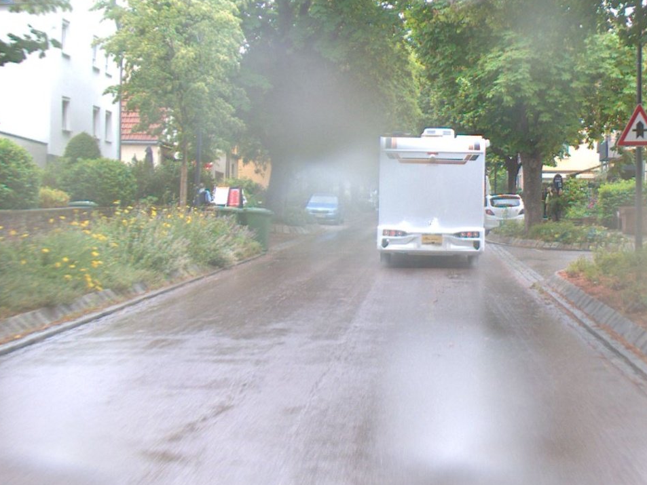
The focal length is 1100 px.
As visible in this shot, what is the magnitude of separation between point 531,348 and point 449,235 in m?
11.5

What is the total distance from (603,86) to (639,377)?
23.8 metres

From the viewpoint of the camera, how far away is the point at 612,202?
42226mm

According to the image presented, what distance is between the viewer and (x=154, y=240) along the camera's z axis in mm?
18492

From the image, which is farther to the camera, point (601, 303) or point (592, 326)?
point (601, 303)

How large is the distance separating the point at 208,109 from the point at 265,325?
12795 millimetres

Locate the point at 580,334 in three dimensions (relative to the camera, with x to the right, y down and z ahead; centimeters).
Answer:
(286, 98, 1209)

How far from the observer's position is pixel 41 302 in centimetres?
1310

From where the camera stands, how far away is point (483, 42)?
32.0 metres

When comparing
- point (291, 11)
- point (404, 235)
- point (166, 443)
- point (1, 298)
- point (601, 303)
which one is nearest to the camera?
point (166, 443)

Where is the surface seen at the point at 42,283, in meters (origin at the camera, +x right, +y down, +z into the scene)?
(-3.43, 0.46, 14.05)

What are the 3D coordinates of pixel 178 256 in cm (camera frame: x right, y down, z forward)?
(-245, 22, 1920)

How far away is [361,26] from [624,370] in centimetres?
2831

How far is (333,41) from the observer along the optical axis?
36437mm

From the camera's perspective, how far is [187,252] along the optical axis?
1973 cm

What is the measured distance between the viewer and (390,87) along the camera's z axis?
41992 millimetres

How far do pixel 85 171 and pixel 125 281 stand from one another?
66.2 ft

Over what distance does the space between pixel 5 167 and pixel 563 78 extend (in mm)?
14363

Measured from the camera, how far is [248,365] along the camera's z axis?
9.91 m

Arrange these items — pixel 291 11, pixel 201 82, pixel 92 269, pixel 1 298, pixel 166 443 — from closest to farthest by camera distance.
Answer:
1. pixel 166 443
2. pixel 1 298
3. pixel 92 269
4. pixel 201 82
5. pixel 291 11

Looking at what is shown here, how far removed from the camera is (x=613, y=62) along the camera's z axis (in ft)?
95.0

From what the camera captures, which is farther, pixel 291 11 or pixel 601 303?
pixel 291 11
